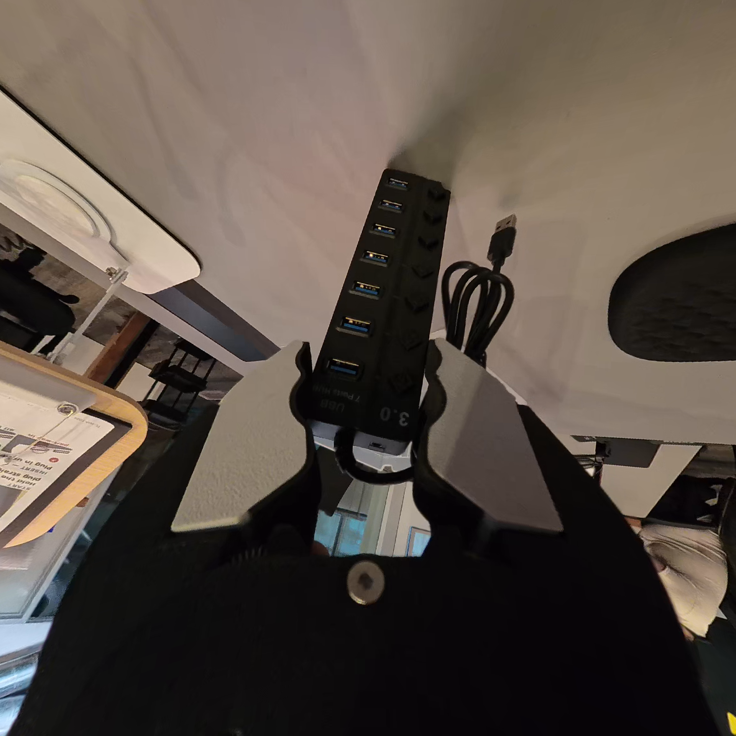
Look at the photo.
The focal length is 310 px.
Has the point at x=90, y=42 got more than 0.12 m of space between it and the camera? Return a boolean.
true
Tell me if the table seen at x=278, y=119 is farther away than the black hub seen at x=378, y=303. Return a boolean.
true
how far is the table seen at x=278, y=119 from the black hub seen at x=378, y=303 in real life
[metres] Digits only.
0.148
For this image, determine the depth of the point at x=314, y=47. [metres] Digits only.
0.156
